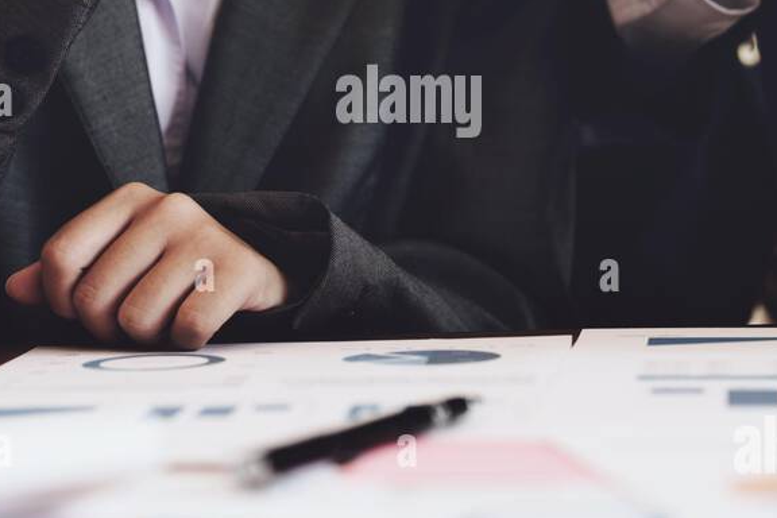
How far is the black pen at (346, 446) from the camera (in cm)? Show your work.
Edges: (245, 475), (471, 406)
Actual span parallel to the image plane: about 8.0 cm
Apparent span = sqrt((471 - 245)^2 + (475 - 406)^2) = 236 px
Focal length: about 1590 px
Distance = focal length * actual span / apparent span = 1590 * 8.0 / 236 = 53.9 cm
